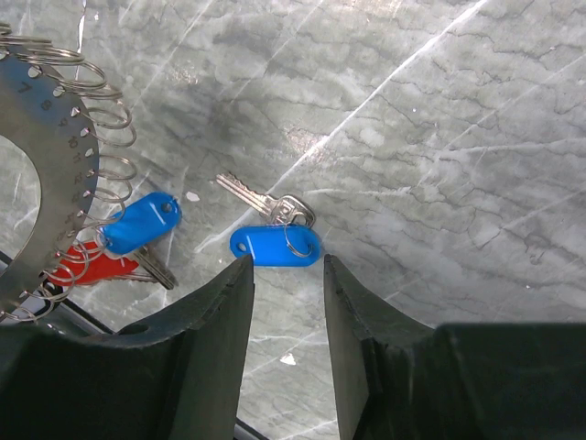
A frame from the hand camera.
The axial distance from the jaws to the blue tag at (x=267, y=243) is 2.0 centimeters.
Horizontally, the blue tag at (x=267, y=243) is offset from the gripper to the left.
